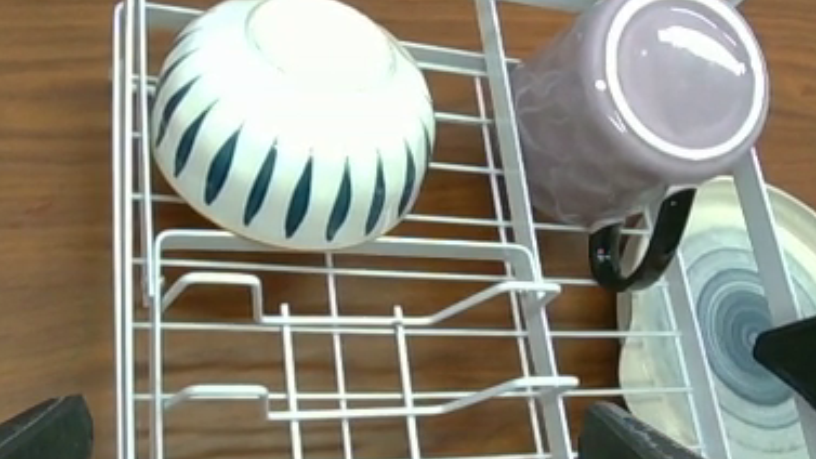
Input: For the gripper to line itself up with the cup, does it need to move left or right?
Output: right
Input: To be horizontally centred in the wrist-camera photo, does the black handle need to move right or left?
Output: left
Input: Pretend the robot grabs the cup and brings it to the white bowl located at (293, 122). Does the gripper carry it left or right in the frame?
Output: left
